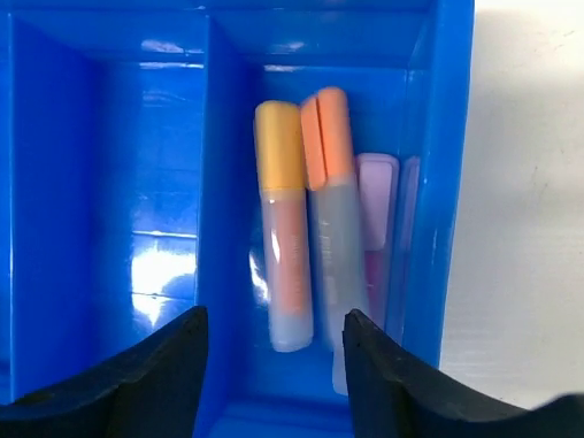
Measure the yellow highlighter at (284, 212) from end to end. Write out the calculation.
Physical size ≈ 11.5 cm
Endpoints: (276, 102), (294, 349)
Size in pixels = √((294 − 276)² + (349 − 102)²) = 248 px
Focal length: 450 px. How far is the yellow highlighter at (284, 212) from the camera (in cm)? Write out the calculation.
Depth = focal length × physical size / size in pixels = 450 × 11.5 / 248 = 20.9 cm
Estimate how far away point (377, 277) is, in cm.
21.1
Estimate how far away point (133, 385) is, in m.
0.09
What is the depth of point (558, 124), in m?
0.21
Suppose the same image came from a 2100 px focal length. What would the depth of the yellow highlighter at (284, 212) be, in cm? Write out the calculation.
Depth = focal length × physical size / size in pixels = 2100 × 11.5 / 248 = 97.4 cm
